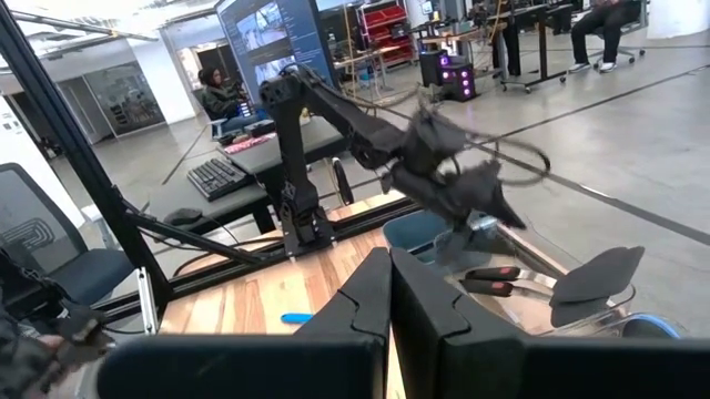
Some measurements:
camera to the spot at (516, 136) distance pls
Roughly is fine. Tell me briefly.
About 342 cm from the camera.
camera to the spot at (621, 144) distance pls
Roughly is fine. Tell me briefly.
About 281 cm from the camera.
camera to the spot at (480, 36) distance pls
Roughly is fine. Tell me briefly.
About 518 cm from the camera.
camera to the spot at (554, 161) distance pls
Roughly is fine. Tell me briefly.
About 285 cm from the camera.
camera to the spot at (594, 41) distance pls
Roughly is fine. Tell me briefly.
About 514 cm from the camera.
